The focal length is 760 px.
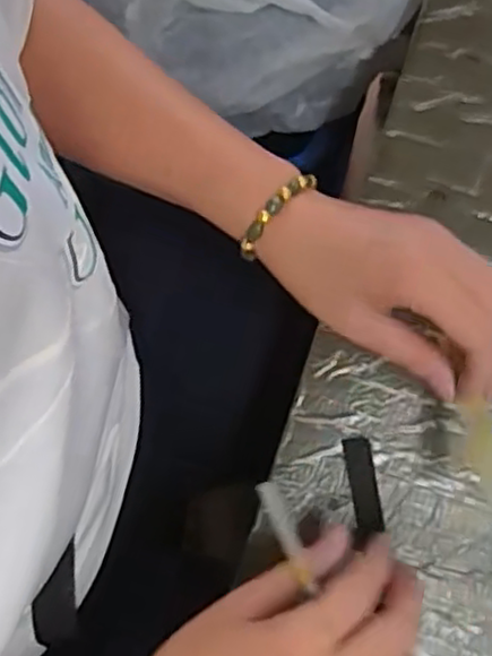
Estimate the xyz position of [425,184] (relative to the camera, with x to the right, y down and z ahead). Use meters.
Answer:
(0.106, -0.084, 0.438)

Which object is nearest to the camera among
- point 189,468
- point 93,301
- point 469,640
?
point 93,301

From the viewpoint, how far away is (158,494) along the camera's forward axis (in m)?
0.59

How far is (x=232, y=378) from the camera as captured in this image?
59.0 centimetres

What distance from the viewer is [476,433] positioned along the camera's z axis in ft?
1.19

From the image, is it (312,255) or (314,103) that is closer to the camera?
(312,255)

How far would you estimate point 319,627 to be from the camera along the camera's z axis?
328mm

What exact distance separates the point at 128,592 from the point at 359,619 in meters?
0.29

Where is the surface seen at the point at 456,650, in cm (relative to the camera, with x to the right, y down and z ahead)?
(11.0, 16.8, 39.7)

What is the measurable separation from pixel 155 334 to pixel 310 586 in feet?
0.94

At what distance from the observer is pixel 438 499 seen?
0.41 metres

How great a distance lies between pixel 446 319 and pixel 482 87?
0.19 meters

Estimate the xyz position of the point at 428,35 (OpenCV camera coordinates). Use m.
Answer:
(0.112, -0.180, 0.453)

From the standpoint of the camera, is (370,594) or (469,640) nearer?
(370,594)

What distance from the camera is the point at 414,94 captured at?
444mm

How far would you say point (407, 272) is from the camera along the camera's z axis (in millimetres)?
339

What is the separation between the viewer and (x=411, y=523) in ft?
1.34

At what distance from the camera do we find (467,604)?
1.310ft

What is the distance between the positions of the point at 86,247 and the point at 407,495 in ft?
0.73

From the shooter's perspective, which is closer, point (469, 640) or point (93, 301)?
point (93, 301)

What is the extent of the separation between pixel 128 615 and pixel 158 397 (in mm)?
162

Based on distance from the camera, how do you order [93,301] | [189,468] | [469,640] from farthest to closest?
1. [189,468]
2. [469,640]
3. [93,301]

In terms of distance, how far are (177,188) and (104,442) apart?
0.14 meters
